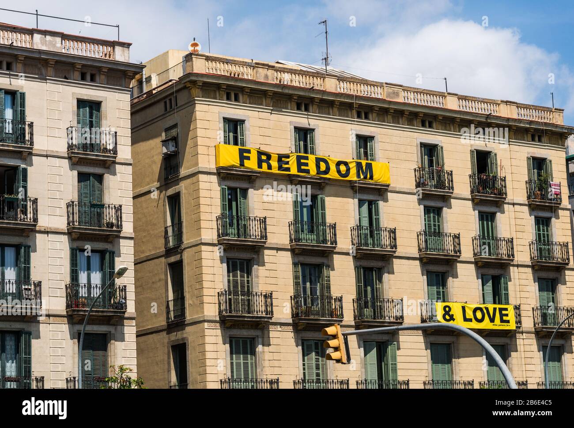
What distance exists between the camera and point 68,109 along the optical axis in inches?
1795

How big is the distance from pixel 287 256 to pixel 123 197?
27.4 ft

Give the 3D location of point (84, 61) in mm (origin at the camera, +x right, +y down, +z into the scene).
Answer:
(-8831, -6630, 45938)

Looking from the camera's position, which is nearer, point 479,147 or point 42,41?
point 42,41

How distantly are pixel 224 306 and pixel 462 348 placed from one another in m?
13.7

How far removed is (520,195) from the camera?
57.5m

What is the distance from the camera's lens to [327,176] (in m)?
51.0

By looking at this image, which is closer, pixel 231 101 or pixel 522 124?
pixel 231 101

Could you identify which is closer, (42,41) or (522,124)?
(42,41)

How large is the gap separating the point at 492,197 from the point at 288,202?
40.5 feet

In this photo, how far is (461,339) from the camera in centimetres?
5369

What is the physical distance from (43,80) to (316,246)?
14.6m

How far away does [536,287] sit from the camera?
5666 centimetres

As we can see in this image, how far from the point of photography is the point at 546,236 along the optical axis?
5828 cm

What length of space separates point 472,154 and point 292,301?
14263 millimetres

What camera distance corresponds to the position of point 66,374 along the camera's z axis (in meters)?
42.9

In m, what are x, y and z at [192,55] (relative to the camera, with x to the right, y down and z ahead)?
(-4.39, -7.40, 49.16)

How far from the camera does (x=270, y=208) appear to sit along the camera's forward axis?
49469 millimetres

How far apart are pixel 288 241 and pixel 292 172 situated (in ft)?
10.9

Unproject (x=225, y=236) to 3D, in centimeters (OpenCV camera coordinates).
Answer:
(-278, 100, 4762)

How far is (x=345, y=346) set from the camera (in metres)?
35.0
